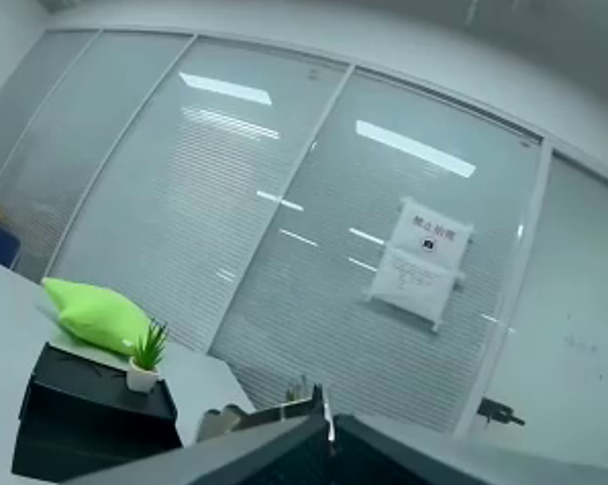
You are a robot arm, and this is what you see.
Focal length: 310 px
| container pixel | column 90, row 424 |
